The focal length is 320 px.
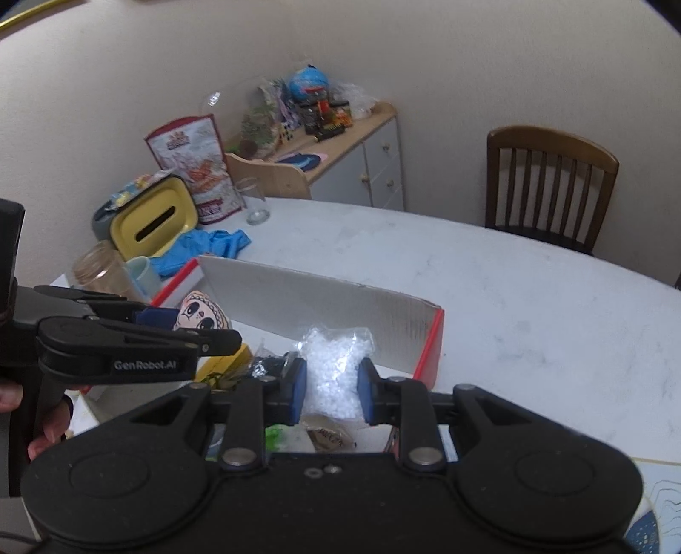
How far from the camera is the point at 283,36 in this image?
846mm

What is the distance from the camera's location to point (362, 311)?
275 millimetres

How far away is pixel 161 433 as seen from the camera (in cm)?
5.8

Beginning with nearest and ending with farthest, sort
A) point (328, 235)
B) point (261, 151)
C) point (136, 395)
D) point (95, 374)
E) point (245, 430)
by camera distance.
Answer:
1. point (245, 430)
2. point (95, 374)
3. point (136, 395)
4. point (328, 235)
5. point (261, 151)

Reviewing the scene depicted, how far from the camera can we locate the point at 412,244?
46.1 cm

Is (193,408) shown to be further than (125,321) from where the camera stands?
No

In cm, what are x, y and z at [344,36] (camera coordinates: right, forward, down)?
(3.3, 83.4, -87.8)

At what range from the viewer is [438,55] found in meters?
0.760

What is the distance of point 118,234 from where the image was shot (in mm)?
450

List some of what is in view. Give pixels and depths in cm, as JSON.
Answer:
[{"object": "doll", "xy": [200, 313], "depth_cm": 22.1}]

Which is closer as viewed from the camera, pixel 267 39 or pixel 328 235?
pixel 328 235

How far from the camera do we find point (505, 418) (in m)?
0.073

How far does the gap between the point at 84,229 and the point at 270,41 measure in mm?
837

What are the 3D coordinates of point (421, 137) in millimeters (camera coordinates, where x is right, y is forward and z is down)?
(308, 1005, -547)

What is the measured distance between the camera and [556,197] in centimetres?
83.3

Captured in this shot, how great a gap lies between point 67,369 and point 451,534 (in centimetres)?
14.6

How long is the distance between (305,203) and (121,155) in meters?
0.451

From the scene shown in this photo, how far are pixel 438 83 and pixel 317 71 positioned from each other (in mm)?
418
